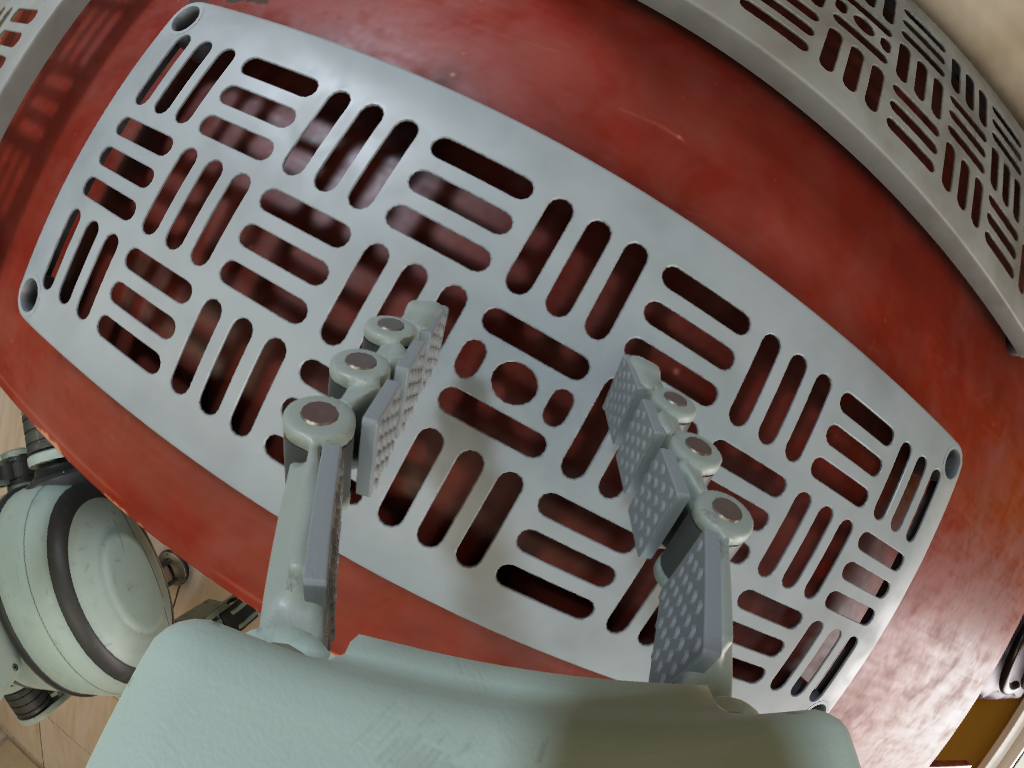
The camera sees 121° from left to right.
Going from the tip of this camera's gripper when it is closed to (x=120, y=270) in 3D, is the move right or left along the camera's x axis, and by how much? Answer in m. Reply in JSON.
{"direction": "left", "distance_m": 0.195}

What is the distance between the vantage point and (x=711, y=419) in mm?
200

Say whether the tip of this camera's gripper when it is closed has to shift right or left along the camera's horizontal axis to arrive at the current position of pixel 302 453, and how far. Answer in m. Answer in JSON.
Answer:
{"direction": "left", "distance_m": 0.045}

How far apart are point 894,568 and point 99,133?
0.535 metres

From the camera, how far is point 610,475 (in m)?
0.225

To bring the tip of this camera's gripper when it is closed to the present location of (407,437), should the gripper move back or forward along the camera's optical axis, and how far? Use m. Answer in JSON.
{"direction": "forward", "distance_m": 0.043}

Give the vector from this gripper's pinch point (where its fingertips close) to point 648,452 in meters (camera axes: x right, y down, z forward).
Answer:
(0.031, 0.019, -0.026)

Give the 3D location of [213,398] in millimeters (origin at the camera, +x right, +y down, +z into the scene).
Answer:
(-150, 7, 211)

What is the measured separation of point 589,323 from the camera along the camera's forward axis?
22.2cm

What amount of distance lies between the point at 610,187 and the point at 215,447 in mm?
208

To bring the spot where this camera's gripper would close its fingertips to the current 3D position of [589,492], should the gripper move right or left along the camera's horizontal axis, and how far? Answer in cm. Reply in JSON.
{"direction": "right", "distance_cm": 2.8}

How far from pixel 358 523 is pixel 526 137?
18.1cm

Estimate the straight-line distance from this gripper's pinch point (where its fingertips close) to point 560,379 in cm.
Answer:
4.8

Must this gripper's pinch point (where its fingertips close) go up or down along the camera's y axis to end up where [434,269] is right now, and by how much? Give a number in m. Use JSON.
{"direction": "up", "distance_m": 0.046}

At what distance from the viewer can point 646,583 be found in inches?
8.96

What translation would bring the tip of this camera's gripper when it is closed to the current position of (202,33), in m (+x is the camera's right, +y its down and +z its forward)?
(-0.170, -0.186, 0.022)

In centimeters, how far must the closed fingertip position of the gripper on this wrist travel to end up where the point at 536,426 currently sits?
5.0

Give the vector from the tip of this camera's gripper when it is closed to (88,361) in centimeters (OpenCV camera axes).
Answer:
(-21.6, -1.1, 2.6)

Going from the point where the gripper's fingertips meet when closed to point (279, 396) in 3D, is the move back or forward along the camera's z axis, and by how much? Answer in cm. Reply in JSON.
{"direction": "forward", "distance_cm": 3.8}

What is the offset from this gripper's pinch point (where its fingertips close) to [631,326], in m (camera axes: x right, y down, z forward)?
(0.045, -0.024, 0.047)
